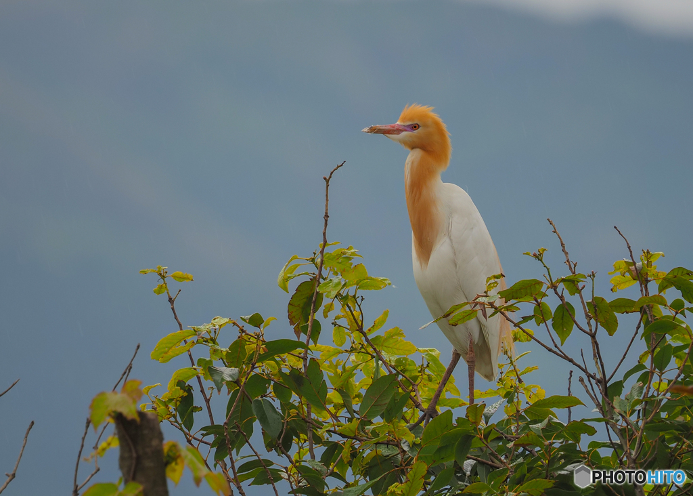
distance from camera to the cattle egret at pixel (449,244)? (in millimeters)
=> 888 millimeters
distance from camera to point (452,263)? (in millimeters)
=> 876 millimeters
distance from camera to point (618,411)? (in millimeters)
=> 506 millimeters
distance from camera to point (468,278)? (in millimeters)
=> 870 millimeters
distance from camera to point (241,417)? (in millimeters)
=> 569 millimeters
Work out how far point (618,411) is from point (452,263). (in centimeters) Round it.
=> 39 centimeters
